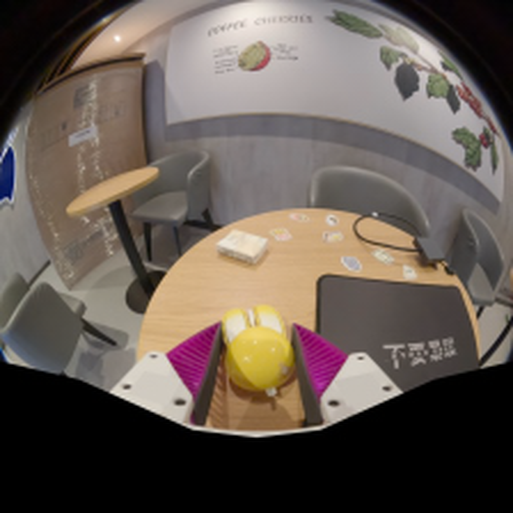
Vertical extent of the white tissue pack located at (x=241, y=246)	22 millimetres
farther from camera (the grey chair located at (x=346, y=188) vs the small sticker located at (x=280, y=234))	the grey chair
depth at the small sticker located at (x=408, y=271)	268 millimetres
